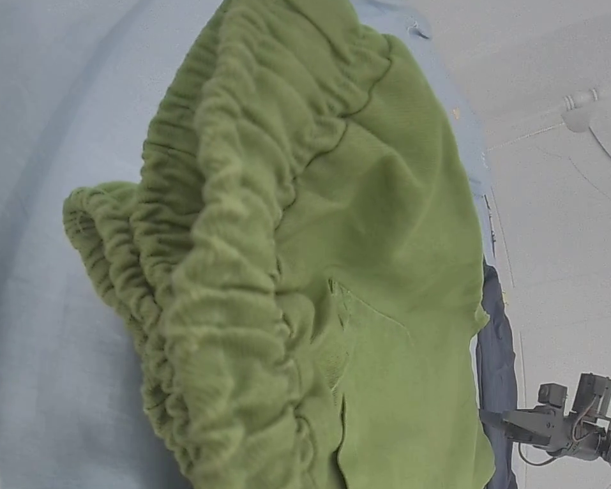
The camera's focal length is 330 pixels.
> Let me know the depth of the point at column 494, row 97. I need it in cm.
134.9
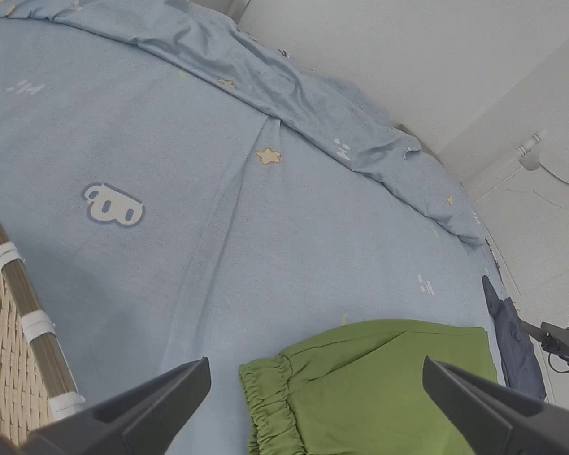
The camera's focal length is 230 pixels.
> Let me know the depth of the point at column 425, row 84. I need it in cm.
112.4
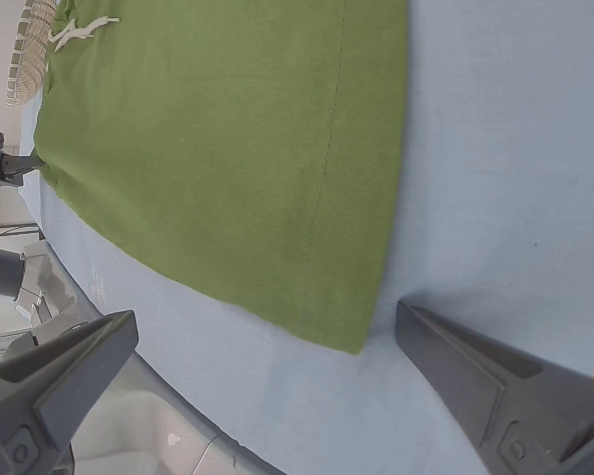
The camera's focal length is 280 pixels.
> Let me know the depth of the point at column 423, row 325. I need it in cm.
7.6
